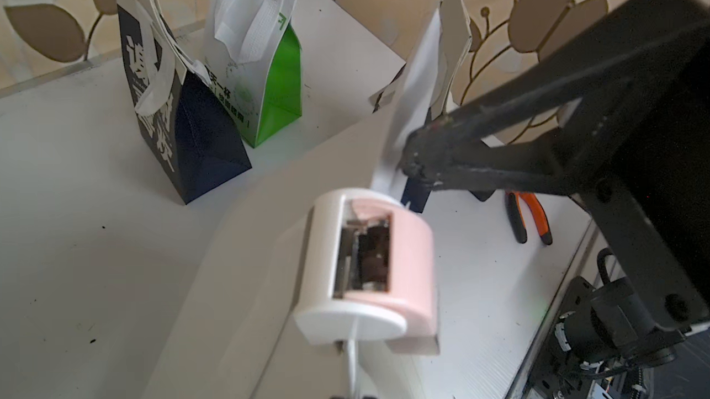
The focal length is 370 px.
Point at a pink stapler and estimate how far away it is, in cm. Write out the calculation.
Location: (368, 287)
Edge pixels: (302, 263), (433, 274)
Size in pixels = sqrt((433 - 302)^2 + (274 - 263)^2) = 131 px
Actual size: about 4.0 cm
Depth = focal length * actual size / size in pixels = 370 * 4.0 / 131 = 11.3 cm
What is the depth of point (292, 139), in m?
0.563
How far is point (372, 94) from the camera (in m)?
0.664
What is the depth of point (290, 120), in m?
0.571
